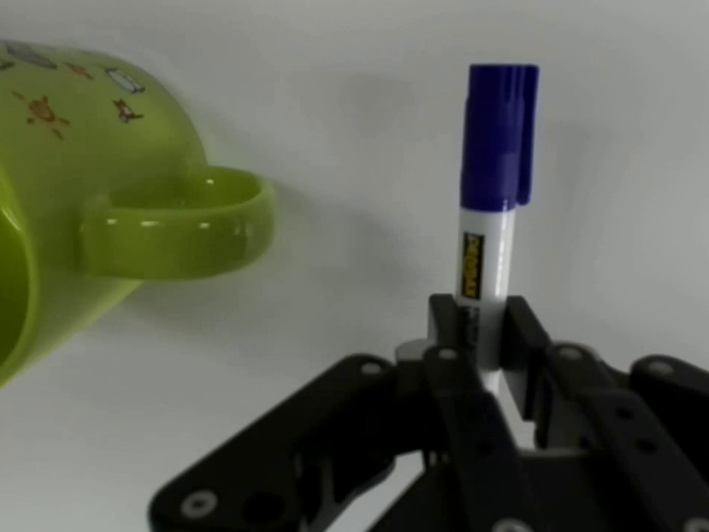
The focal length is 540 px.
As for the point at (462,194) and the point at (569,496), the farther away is the point at (462,194).
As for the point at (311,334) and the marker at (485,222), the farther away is the point at (311,334).
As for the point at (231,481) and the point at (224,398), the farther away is the point at (224,398).
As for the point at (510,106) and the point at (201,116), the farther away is the point at (201,116).
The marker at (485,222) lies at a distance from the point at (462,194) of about 1.0 centimeters.
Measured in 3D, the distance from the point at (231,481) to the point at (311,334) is 13.0 centimeters.
